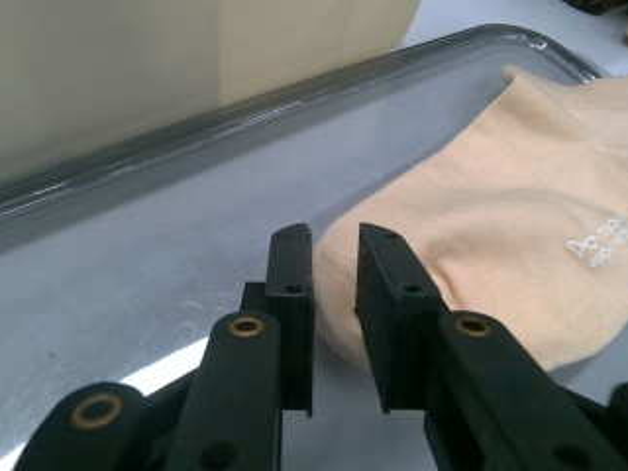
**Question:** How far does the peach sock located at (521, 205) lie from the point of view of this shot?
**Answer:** 12.8 centimeters

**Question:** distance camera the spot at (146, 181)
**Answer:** 14.5 centimeters

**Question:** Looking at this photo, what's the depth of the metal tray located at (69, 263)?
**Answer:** 12.5 centimeters

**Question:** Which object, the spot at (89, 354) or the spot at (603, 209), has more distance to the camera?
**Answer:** the spot at (603, 209)

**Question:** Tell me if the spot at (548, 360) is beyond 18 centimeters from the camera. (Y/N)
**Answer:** N

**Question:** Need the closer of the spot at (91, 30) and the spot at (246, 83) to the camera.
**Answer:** the spot at (91, 30)

